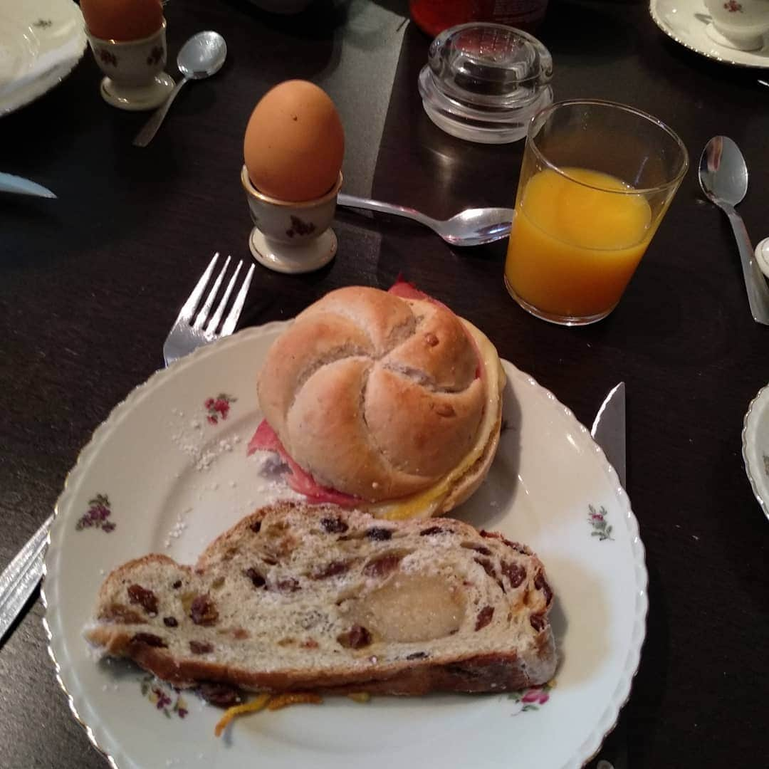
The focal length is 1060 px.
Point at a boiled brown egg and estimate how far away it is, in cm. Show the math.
Pixel: (294, 143)
Edge pixels: (289, 201), (298, 80)
Apparent size = √((298 − 289)² + (201 − 80)²) = 121 px
Physical size ≈ 4.8 cm
Depth = focal length × physical size / apparent size = 1060 × 4.8 / 121 = 42.0 cm
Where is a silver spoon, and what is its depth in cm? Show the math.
Pixel: (448, 228)
Edge pixels: (337, 202), (509, 231)
Apparent size = √((509 − 337)² + (231 − 202)²) = 174 px
Physical size ≈ 8.0 cm
Depth = focal length × physical size / apparent size = 1060 × 8.0 / 174 = 48.7 cm
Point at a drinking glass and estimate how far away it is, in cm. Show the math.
Pixel: (587, 206)
Edge pixels: (546, 320), (626, 106)
Apparent size = √((626 − 546)² + (320 − 106)²) = 228 px
Physical size ≈ 9.5 cm
Depth = focal length × physical size / apparent size = 1060 × 9.5 / 228 = 44.2 cm
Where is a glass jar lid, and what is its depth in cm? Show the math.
Pixel: (485, 82)
Edge pixels: (419, 89), (551, 74)
Apparent size = √((551 − 419)² + (89 − 74)²) = 133 px
Physical size ≈ 6.7 cm
Depth = focal length × physical size / apparent size = 1060 × 6.7 / 133 = 53.4 cm
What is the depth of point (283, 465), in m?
0.393
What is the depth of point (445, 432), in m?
0.370
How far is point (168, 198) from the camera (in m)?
0.482
